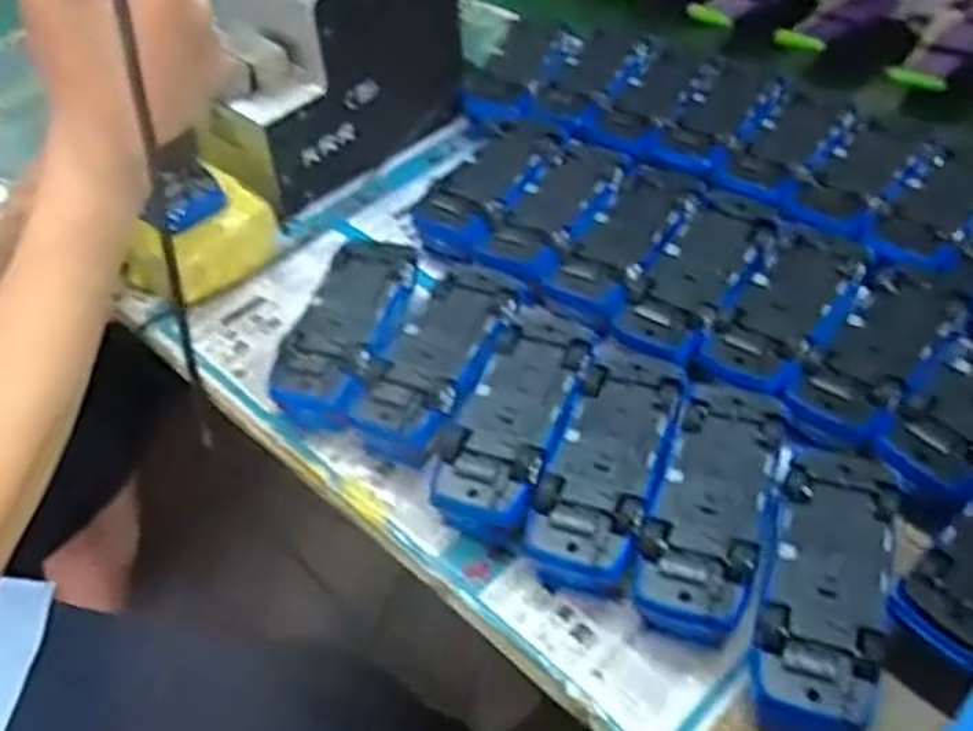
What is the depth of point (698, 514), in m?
0.444
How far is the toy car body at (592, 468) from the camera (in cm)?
48.7
